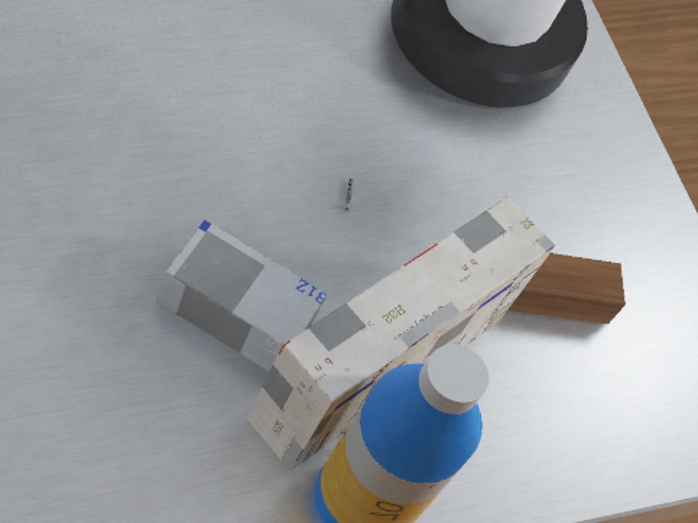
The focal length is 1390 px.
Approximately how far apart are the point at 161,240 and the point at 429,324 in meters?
0.186

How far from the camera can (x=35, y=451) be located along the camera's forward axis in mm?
741

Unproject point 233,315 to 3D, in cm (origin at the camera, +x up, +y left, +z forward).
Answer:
(-3.0, 6.5, 77.9)

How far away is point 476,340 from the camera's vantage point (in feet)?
2.805

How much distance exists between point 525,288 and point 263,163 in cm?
18.1

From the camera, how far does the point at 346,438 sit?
0.720 metres

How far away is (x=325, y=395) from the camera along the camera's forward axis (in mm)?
702

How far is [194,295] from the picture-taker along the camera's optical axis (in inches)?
30.83

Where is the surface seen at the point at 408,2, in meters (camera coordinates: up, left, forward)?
(0.174, -0.039, 0.942)

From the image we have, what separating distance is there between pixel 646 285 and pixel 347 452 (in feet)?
0.943

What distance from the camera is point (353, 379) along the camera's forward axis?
0.710 meters

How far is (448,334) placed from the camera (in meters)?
0.779

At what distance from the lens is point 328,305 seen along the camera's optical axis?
83.9 cm

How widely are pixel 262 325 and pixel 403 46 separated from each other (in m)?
0.266
